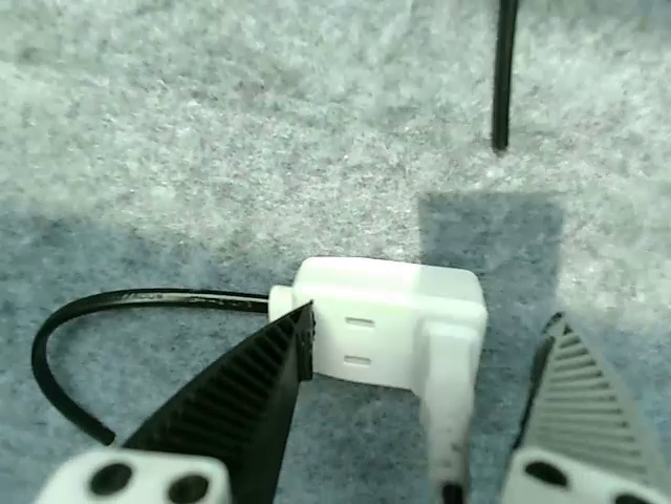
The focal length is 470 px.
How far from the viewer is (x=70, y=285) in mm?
150

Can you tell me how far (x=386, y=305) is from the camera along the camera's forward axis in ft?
0.422

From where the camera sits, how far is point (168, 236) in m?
0.139

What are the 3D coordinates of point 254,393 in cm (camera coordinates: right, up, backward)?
(-1.7, -2.9, -9.9)

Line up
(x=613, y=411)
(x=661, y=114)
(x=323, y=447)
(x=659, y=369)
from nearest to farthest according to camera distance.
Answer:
(x=613, y=411), (x=661, y=114), (x=659, y=369), (x=323, y=447)

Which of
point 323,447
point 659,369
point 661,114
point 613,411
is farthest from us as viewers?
point 323,447

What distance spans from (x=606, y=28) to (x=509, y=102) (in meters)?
0.025

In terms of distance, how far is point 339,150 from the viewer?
123 mm

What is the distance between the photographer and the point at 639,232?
12.6 cm

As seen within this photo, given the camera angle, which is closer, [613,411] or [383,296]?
[613,411]

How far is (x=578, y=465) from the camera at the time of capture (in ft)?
0.235

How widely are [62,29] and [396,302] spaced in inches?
4.24

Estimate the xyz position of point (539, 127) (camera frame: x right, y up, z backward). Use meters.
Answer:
(0.050, 0.031, -0.117)

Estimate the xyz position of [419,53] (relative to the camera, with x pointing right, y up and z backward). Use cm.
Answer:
(2.0, 4.6, -11.1)

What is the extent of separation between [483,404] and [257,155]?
107 millimetres

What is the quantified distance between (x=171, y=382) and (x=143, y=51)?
0.349ft

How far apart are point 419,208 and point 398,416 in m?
0.076

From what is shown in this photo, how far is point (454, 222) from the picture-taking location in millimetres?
130

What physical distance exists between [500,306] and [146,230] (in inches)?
4.19

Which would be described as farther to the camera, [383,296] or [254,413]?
[383,296]

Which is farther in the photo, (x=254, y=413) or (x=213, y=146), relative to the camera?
(x=213, y=146)

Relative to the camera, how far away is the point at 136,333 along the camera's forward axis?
0.512 feet

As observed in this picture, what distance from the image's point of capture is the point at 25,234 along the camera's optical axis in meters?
0.142
